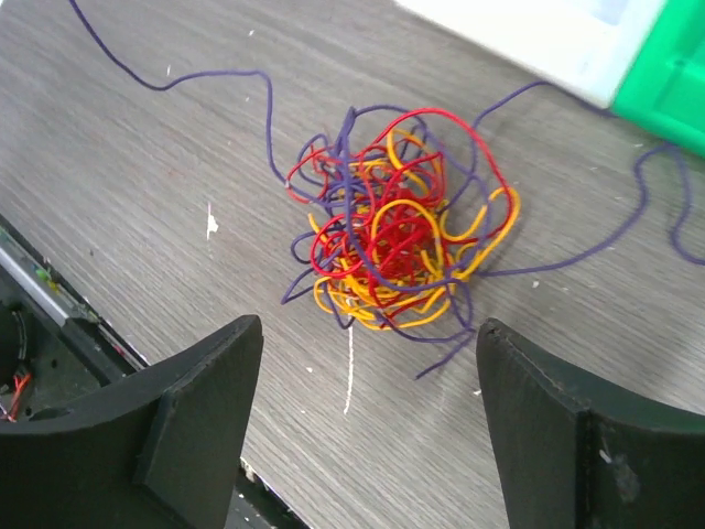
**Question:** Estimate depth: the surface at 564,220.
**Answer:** 22.1 centimetres.

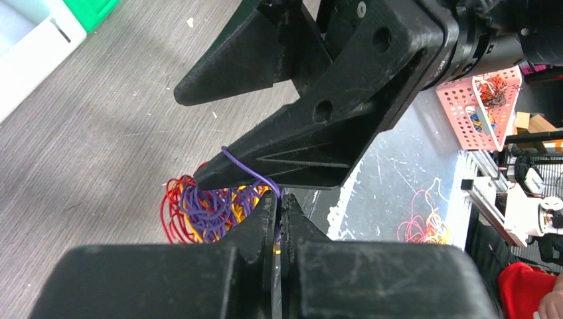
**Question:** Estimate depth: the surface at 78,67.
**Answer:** 25.7 centimetres.

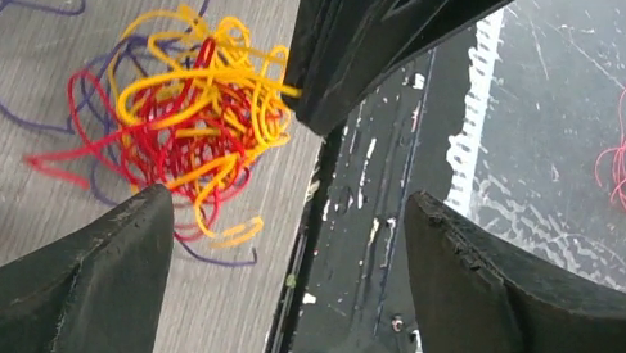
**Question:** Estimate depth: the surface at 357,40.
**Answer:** 12.6 centimetres.

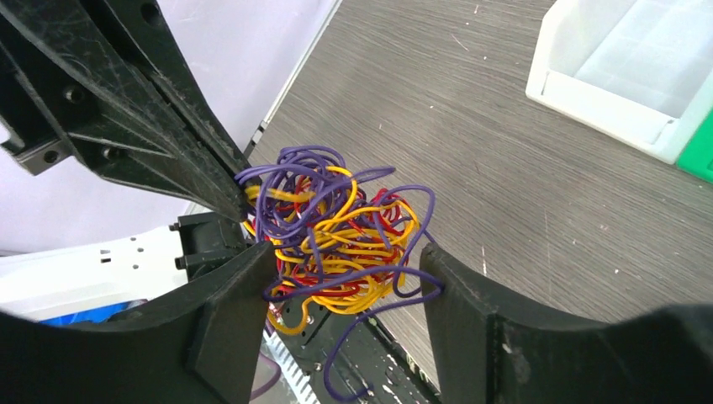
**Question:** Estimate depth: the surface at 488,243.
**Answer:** 33.2 centimetres.

